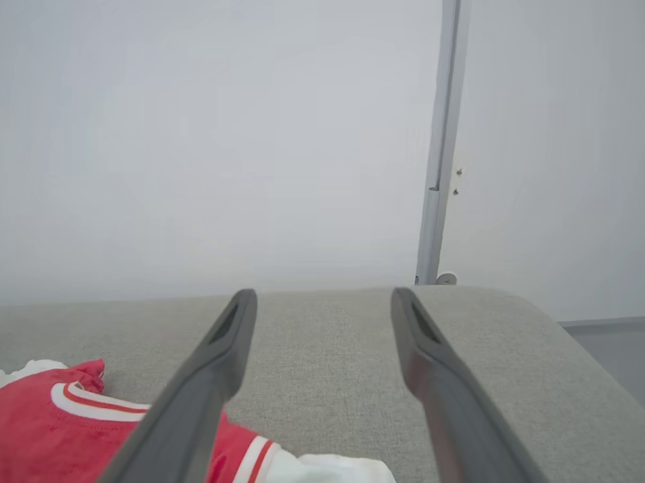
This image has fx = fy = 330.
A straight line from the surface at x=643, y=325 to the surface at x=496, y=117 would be 755mm long.
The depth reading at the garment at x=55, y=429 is 217mm.
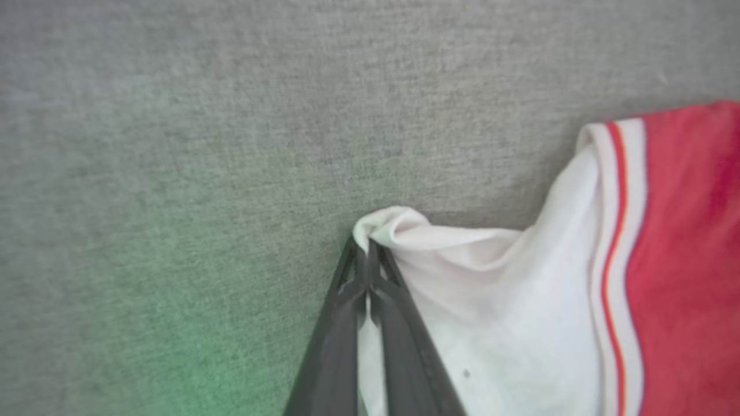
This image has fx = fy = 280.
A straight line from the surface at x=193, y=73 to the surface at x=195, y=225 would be 40mm long.
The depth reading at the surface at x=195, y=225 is 78mm.
